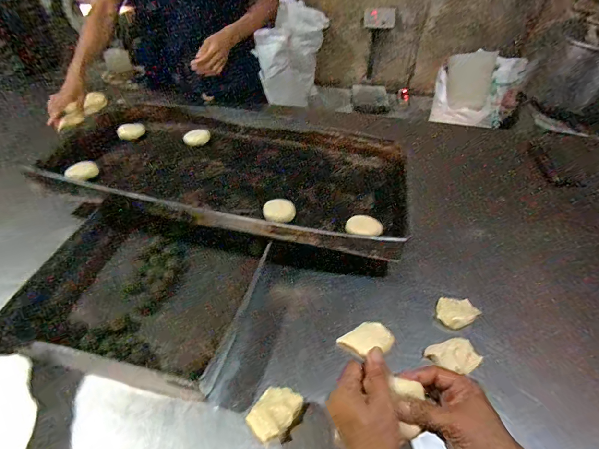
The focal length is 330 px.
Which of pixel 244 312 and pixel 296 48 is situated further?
pixel 296 48

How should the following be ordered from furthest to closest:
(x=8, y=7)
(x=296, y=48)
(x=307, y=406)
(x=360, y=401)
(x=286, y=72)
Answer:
(x=296, y=48) → (x=286, y=72) → (x=8, y=7) → (x=307, y=406) → (x=360, y=401)

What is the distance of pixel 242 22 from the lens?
3.491 ft

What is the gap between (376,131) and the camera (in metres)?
0.865

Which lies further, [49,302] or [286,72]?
[286,72]

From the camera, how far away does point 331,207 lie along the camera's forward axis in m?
0.753

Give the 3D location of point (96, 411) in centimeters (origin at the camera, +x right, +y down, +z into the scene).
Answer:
(-29.2, 26.8, 48.1)

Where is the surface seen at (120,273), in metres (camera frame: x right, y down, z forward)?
(-0.344, 0.094, 0.643)

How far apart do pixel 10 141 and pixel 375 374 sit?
5.276 feet

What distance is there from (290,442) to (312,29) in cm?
270.4

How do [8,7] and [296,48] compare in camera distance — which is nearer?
[8,7]

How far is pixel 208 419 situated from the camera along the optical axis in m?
0.485

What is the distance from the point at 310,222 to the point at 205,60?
659mm

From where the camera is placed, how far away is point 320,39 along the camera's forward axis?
261.5 cm

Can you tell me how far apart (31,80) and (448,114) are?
2.232 m

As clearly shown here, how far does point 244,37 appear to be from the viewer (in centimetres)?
110.6

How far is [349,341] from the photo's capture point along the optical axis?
21.91 inches

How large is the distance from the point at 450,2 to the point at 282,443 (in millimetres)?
2721

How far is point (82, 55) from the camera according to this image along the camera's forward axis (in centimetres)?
108.7

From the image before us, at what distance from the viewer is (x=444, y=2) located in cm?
226.9

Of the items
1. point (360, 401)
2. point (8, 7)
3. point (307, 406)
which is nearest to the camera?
point (360, 401)

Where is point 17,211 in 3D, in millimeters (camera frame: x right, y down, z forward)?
(-961, -43, 1143)

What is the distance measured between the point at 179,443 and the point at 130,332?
7.87 inches
